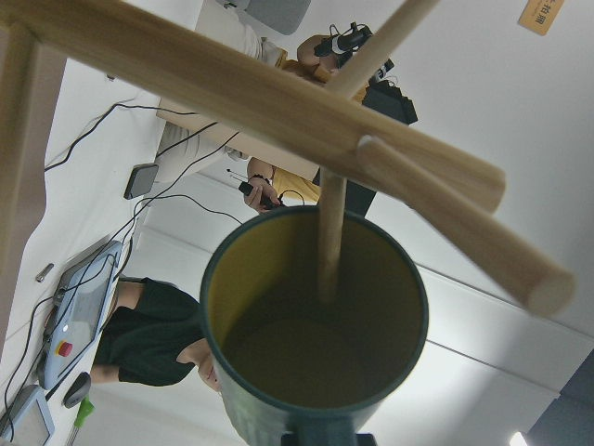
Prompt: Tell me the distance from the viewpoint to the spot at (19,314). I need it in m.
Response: 0.731

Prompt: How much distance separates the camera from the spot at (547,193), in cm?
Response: 235.9

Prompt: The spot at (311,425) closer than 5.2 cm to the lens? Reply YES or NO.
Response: NO.

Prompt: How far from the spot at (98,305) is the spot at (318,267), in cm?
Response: 101.9

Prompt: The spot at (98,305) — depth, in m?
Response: 1.044

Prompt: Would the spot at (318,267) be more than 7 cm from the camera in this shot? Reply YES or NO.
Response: YES.

